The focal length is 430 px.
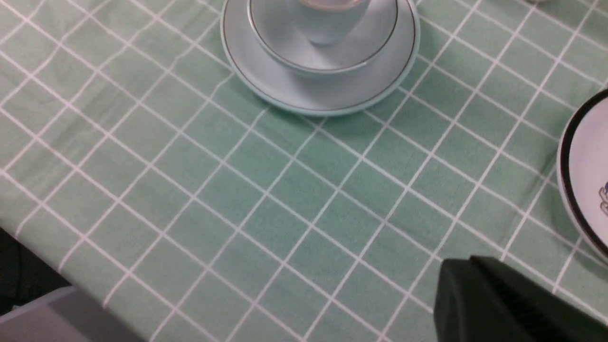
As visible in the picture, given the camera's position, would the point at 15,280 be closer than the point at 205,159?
No

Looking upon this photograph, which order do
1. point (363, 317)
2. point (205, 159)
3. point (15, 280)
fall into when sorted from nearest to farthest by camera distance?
point (363, 317) → point (205, 159) → point (15, 280)

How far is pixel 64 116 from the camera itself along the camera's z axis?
1.262 feet

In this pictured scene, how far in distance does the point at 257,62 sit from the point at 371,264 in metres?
0.209

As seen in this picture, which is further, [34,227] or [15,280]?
[15,280]

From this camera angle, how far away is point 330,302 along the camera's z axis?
13.81 inches

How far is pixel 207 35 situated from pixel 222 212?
17.3cm

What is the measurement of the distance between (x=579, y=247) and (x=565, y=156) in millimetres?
79

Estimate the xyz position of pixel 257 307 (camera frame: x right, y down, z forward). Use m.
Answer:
(-0.044, 0.103, 0.347)

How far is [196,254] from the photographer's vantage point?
0.356 metres

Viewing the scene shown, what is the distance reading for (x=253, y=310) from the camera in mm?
346

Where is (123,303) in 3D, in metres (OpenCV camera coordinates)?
(-0.150, 0.098, 0.343)

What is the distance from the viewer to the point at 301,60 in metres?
0.365

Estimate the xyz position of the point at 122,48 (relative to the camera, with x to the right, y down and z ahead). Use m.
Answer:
(-0.177, -0.122, 0.406)

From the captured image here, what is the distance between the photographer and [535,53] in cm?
42.5

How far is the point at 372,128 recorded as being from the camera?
39.5 cm

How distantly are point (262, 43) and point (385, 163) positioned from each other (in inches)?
5.83

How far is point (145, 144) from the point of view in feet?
1.249

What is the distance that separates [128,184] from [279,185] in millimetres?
129

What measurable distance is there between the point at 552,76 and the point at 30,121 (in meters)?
0.484

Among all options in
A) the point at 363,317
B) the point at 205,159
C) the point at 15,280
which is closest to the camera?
the point at 363,317

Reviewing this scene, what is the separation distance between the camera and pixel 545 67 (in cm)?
42.1
